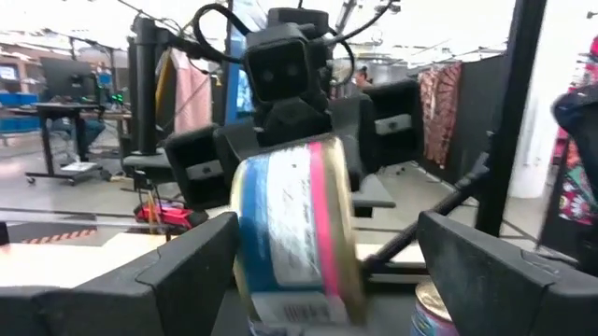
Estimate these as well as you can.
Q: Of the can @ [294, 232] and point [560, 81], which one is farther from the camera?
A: Point [560, 81]
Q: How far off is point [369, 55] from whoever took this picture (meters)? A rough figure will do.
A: About 4.34 m
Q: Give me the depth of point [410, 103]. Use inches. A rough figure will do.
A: About 9 in
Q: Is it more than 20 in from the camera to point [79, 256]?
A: No
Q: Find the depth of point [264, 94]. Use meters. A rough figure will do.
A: About 0.22 m
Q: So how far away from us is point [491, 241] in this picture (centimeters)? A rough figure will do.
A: About 8 cm
